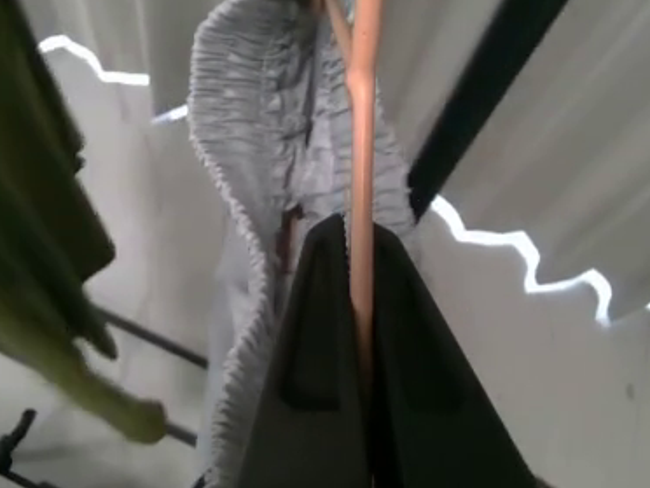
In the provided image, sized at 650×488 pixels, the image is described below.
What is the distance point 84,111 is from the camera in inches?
53.39

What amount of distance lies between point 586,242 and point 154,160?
998 millimetres

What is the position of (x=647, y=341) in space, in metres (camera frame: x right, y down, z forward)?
(0.789, 0.240, 1.398)

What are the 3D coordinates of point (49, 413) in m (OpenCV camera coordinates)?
(-0.527, 0.324, 1.045)

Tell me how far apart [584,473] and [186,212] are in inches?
41.11

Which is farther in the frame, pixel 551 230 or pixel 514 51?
pixel 551 230

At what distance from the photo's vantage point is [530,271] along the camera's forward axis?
1409 millimetres

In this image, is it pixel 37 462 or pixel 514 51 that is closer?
pixel 514 51

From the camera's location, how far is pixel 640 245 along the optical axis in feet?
3.865

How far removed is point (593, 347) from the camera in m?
1.360

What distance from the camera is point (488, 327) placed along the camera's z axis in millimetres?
1317

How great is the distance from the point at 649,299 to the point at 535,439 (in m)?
0.420

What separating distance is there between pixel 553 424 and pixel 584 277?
356 mm

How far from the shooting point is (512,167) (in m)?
1.144

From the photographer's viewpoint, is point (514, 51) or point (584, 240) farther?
point (584, 240)

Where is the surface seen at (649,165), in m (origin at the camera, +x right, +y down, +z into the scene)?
(0.569, -0.138, 1.007)

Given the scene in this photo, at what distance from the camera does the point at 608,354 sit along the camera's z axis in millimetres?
1359

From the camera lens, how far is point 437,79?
0.996 m

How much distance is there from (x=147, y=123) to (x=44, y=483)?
0.836 metres

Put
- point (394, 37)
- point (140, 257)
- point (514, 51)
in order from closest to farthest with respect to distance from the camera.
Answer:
point (514, 51) → point (394, 37) → point (140, 257)

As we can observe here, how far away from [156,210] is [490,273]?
80.6 cm

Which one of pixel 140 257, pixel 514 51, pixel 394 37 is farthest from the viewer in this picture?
pixel 140 257

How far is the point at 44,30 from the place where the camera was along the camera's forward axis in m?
1.368
